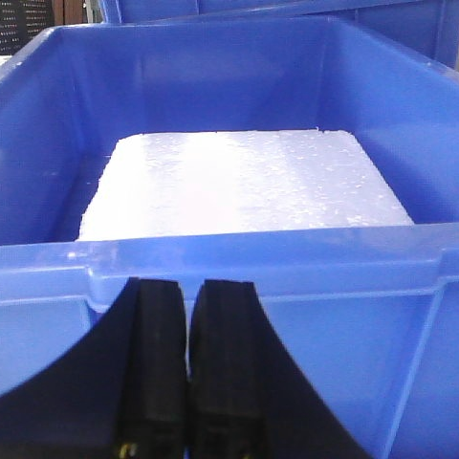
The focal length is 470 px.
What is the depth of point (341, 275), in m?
0.154
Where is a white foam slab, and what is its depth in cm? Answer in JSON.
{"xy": [243, 182], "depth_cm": 39.8}
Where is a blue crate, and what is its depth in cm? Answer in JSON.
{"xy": [196, 258], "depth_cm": 15.1}
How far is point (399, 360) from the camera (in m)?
0.199
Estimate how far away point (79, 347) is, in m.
0.086
